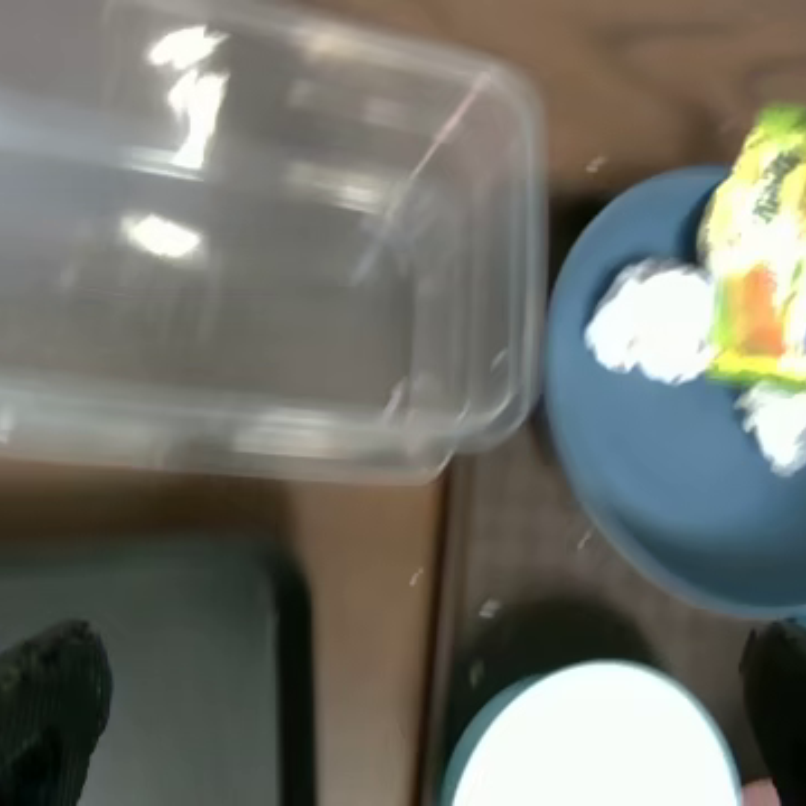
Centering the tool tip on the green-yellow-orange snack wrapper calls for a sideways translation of 16 cm to the right.
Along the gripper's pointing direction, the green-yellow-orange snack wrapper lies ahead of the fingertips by 27 cm.
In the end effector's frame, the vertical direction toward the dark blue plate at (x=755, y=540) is down.
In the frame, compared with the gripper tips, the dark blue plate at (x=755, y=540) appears higher.
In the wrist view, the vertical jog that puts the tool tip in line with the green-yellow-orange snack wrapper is 1 cm up.
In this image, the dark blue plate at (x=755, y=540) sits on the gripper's right.
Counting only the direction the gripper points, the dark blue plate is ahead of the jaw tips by 21 cm.
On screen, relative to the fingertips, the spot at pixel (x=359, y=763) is lower.
